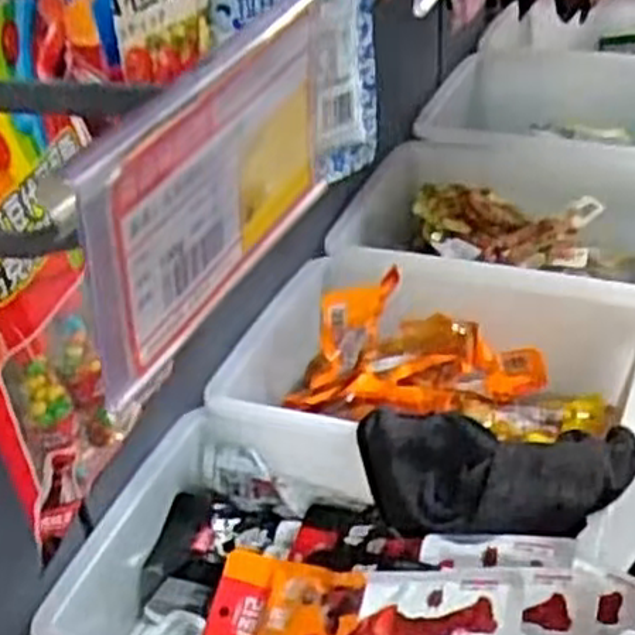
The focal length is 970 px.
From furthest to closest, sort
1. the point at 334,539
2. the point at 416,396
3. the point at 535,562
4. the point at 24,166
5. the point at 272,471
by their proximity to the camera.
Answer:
1. the point at 416,396
2. the point at 272,471
3. the point at 334,539
4. the point at 535,562
5. the point at 24,166

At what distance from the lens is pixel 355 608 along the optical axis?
62.1 centimetres

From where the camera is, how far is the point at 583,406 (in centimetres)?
92.7

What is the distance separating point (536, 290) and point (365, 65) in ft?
0.983

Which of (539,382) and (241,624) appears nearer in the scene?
(241,624)

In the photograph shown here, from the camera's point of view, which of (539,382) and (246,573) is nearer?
(246,573)

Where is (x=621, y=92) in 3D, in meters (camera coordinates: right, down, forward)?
(0.406, -0.295, 1.361)

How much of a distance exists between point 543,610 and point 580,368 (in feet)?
1.298

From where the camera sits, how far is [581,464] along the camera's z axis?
68.3cm

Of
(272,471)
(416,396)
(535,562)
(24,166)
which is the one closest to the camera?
(24,166)

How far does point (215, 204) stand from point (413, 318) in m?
0.807

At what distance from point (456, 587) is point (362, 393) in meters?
0.348

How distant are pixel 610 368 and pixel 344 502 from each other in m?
0.314

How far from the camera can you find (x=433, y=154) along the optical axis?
1.180m

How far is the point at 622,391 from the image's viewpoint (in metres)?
0.938

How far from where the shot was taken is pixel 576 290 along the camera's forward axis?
3.086ft

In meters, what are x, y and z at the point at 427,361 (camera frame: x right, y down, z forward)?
(0.107, 0.045, 0.949)

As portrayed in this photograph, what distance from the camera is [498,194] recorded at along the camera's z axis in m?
1.181

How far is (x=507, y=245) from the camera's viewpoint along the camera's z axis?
3.727ft

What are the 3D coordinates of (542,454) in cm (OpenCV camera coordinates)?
(16.2, 10.0, 69.7)

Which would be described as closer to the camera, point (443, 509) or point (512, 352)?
point (443, 509)

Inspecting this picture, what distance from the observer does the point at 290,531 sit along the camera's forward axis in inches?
30.02

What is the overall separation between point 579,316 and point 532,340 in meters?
0.049
